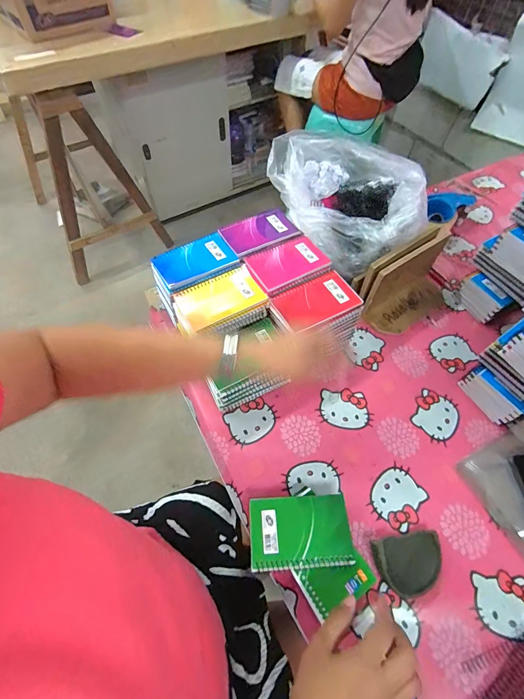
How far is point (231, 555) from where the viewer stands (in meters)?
0.542

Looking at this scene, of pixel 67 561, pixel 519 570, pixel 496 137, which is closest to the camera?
pixel 67 561

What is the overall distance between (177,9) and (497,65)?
1.286m

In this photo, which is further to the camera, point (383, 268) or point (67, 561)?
point (383, 268)

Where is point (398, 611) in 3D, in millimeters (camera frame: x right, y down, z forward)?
(174, 334, 424)

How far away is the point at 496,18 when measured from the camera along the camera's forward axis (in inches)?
52.92

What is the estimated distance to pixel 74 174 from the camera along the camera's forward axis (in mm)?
1889

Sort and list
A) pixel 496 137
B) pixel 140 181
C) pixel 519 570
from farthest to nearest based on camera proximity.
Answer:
pixel 140 181 > pixel 496 137 > pixel 519 570

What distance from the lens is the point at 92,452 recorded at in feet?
4.097

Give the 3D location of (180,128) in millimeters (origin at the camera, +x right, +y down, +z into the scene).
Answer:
(-369, -1004, 1512)

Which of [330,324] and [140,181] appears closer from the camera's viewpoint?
[330,324]

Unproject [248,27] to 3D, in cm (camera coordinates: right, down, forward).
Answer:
(-4.7, -115.9, 119.9)

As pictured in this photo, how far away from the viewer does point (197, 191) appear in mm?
1852

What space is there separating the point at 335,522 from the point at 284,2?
5.352 ft

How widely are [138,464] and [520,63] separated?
7.019 ft

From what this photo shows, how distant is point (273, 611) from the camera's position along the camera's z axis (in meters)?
0.678

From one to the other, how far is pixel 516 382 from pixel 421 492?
222 millimetres

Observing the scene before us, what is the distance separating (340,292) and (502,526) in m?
0.415

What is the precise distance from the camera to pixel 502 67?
1.336 m

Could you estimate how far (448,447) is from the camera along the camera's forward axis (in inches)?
21.00

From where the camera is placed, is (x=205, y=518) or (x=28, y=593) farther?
(x=205, y=518)

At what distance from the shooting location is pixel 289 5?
46.53 inches

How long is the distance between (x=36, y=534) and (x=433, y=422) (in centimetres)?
54.8
